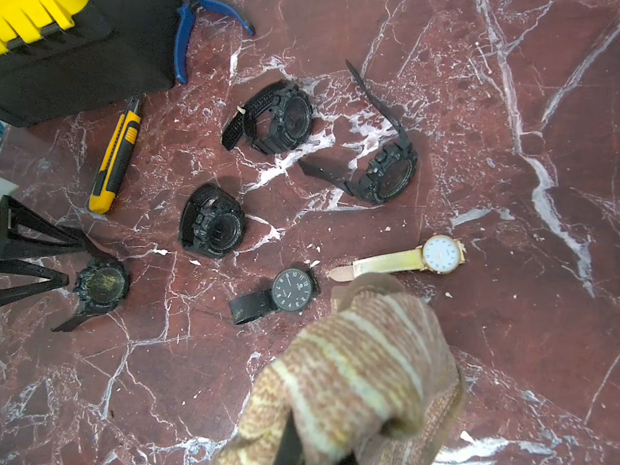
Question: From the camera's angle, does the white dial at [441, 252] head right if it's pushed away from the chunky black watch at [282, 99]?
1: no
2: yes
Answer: 2

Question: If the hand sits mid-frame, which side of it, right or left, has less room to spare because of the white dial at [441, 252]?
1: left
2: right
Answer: 2

